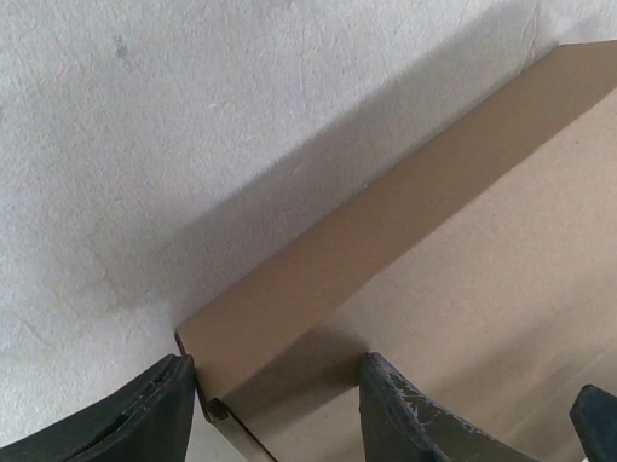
Q1. I need the approach-axis distance from the fingertips to the brown cardboard paper box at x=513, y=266.
A1. The brown cardboard paper box lies ahead of the gripper tips, along the gripper axis, by 2.8 centimeters.

Q2. gripper to the brown cardboard paper box: go left or go right?
A2. From the hand's current position, the brown cardboard paper box is to the right.

